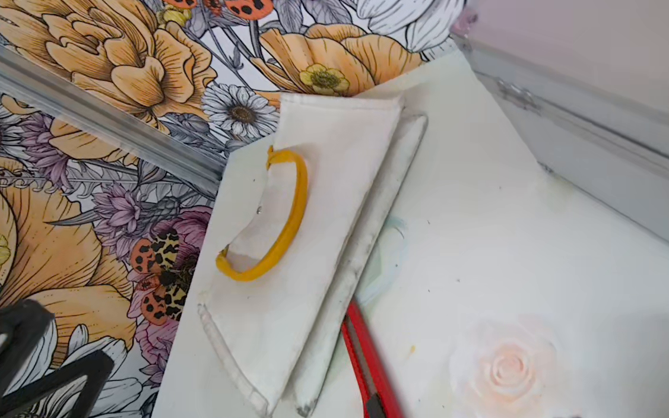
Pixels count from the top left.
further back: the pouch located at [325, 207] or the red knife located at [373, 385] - The pouch.
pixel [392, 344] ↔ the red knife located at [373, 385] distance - 4 cm.
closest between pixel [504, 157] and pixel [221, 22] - Pixel [504, 157].
